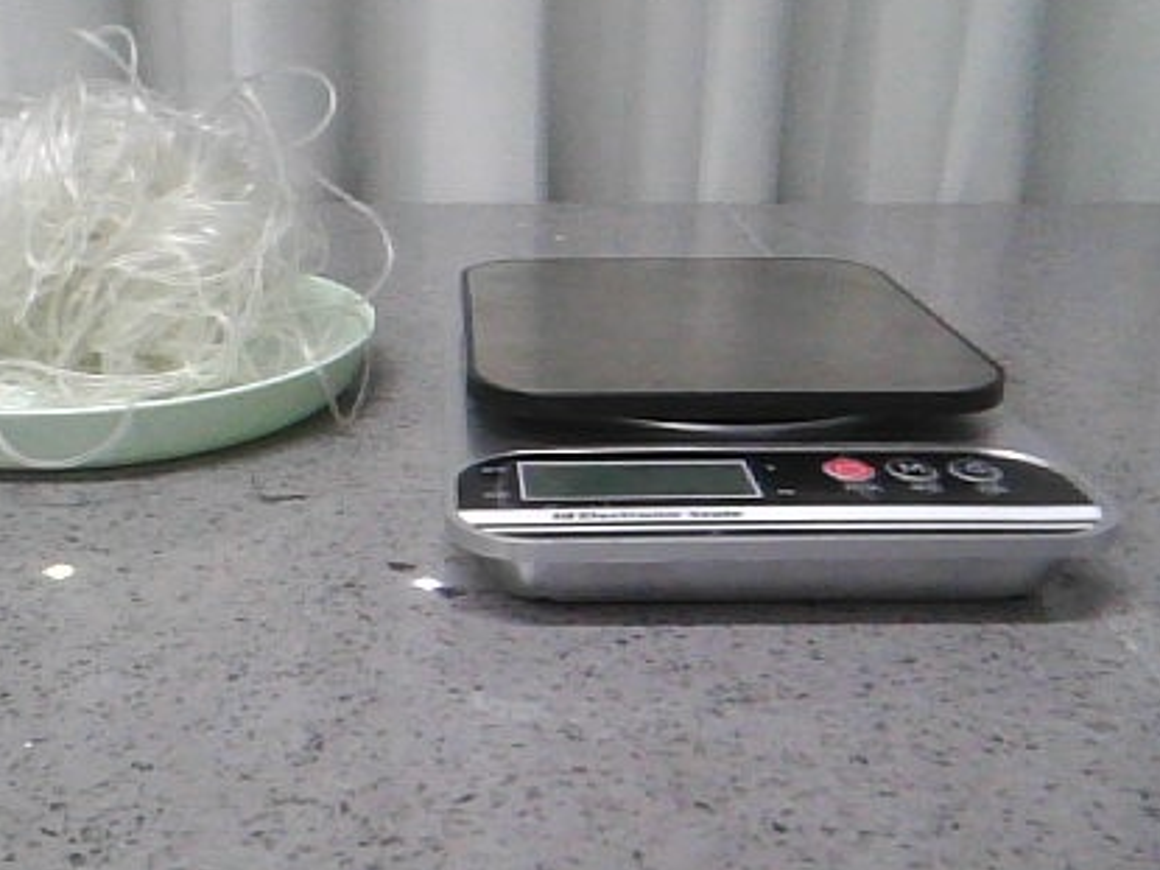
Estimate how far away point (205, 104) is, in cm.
80.6
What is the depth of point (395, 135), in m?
0.801
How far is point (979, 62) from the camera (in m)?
0.735
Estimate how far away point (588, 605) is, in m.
0.301
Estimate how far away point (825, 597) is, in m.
0.299
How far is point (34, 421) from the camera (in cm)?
36.1
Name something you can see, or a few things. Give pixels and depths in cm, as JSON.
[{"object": "white translucent vermicelli bundle", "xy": [26, 258], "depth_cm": 41.1}]
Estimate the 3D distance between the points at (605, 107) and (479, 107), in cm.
11.0
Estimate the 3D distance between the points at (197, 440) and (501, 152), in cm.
42.8
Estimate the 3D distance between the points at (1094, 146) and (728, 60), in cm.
24.5
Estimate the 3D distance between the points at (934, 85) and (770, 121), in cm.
9.6
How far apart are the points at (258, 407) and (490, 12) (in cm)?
42.4
